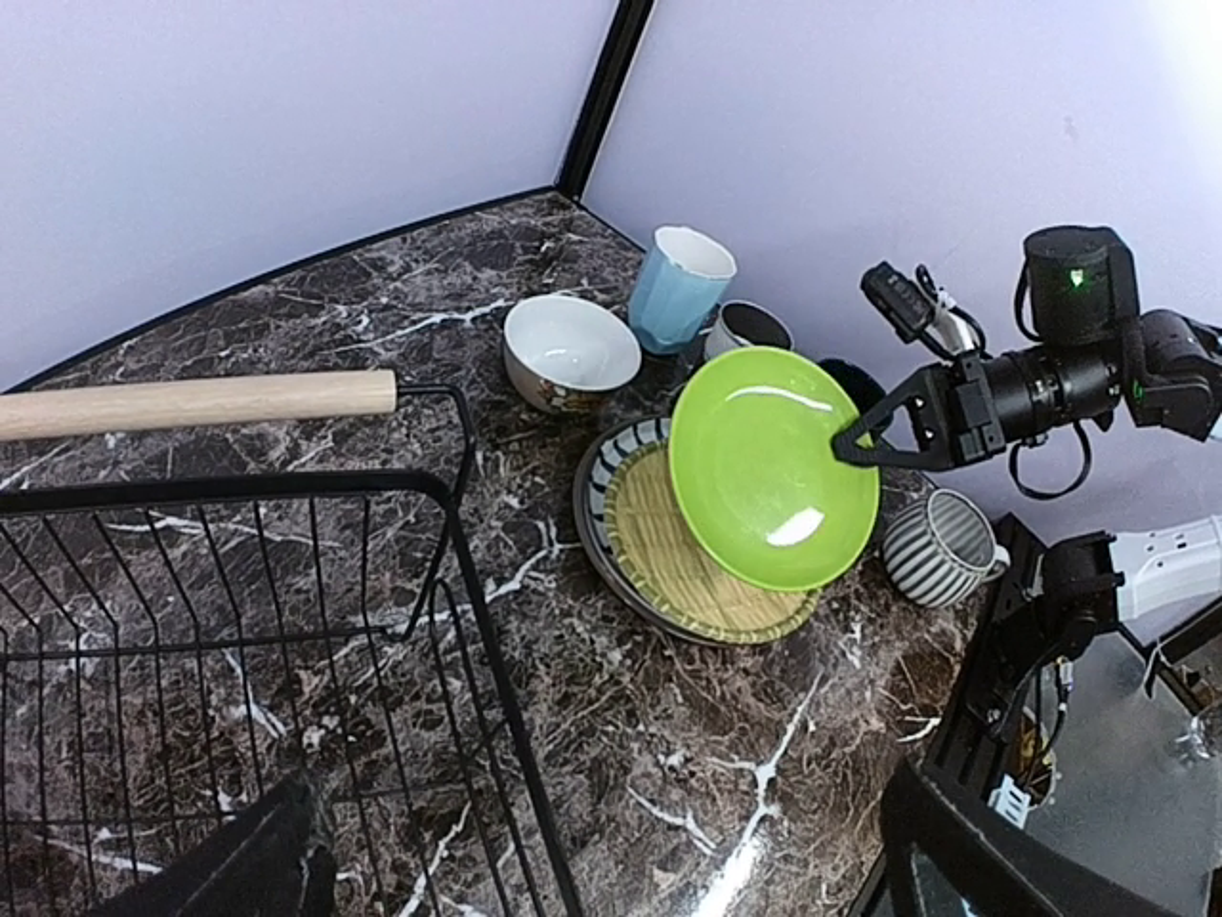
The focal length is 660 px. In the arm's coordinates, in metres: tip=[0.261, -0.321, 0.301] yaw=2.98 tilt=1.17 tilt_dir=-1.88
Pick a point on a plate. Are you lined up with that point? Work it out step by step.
Plate: at (783, 514)
Spot straight below the gripper: (441, 896)
Offset right in the image: about 0.174 m
Offset up in the image: about 0.218 m
Image right, in the arm's axes = (cos(yaw), sin(yaw)) = (cos(2.98), sin(2.98)) = (-0.987, 0.161)
Image up, in the arm's axes = (-sin(yaw), cos(yaw)) = (-0.161, -0.987)
Move = offset right * image right + offset up * image up = 0.174 * (-0.987, 0.161) + 0.218 * (-0.161, -0.987) = (-0.207, -0.187) m
Target = tip + move = (0.261, -0.321) + (-0.207, -0.187) = (0.054, -0.508) m
Distance to move = sqrt((-0.207)^2 + (-0.187)^2) = 0.279 m
Lined up (within 0.02 m)? 0.279 >= 0.02, so no
